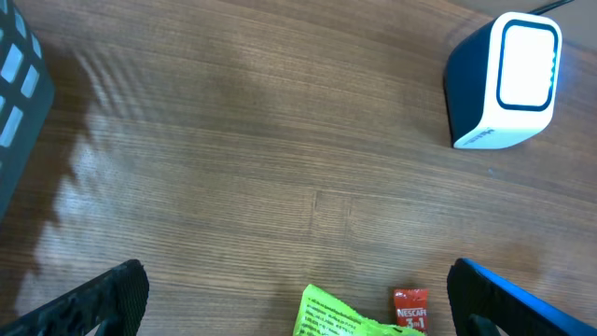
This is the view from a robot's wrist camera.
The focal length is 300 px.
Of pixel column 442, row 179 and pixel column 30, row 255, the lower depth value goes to pixel column 30, row 255.
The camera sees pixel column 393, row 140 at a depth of 13.0 in.
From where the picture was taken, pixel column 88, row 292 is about 2.8 in away.
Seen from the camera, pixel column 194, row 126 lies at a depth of 11.0 in.
